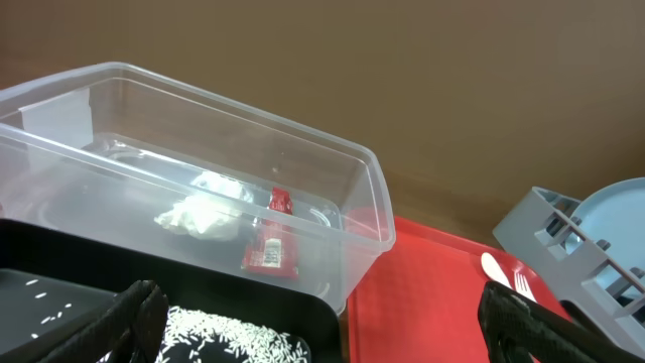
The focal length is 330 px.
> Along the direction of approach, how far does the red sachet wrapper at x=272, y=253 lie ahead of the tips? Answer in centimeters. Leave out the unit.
13.6
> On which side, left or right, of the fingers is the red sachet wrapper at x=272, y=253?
left
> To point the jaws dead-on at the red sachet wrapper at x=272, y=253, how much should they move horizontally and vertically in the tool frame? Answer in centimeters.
left by 4.0 / down by 9.1
